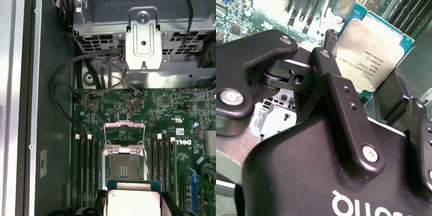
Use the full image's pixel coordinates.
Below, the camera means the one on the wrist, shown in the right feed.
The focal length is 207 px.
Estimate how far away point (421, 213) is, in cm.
6.4
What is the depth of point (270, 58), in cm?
8.5
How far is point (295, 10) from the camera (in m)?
0.259
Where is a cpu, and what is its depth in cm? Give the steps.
Location: (373, 43)
Edges: (339, 34), (391, 70)
Apparent size = sqrt((391 - 339)^2 + (70 - 34)^2) = 63 px
Real size ≈ 4.1 cm
Depth = focal length * real size / apparent size = 207 * 4.1 / 63 = 13.5 cm
